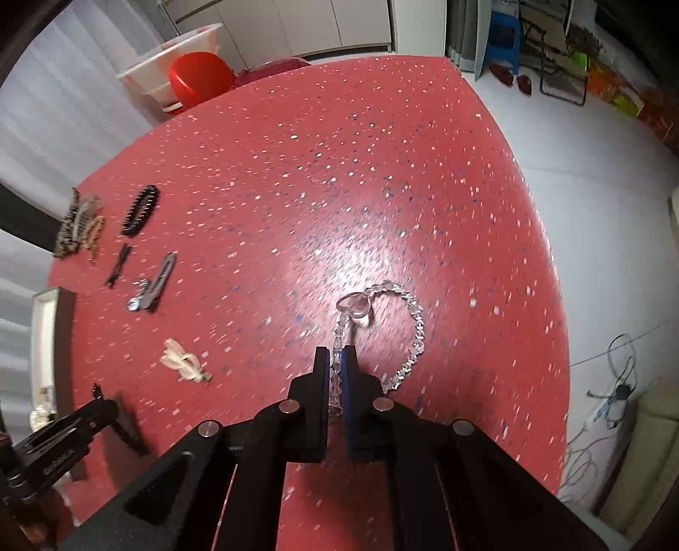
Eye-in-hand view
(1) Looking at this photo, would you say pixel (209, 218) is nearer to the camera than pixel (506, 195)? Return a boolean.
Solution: False
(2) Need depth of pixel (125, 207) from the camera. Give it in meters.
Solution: 0.252m
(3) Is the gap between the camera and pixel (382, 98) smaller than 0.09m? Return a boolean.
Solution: False
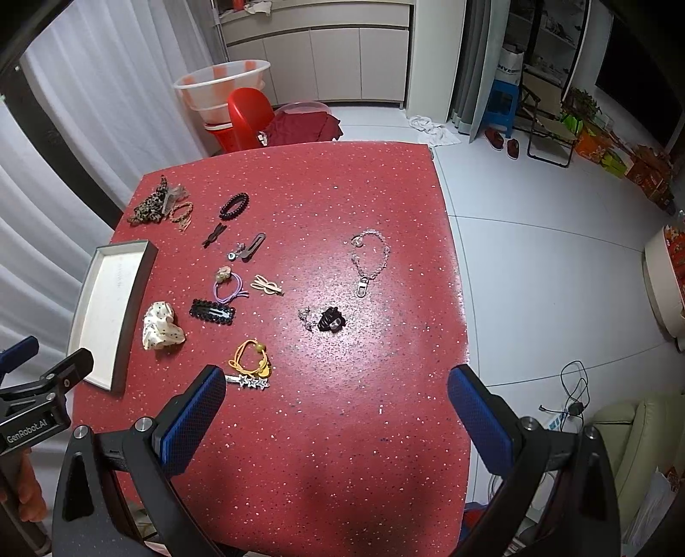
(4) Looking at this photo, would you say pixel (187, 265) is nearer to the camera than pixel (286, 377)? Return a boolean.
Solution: False
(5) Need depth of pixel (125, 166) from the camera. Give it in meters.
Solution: 0.602m
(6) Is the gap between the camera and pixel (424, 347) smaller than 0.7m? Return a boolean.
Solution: True
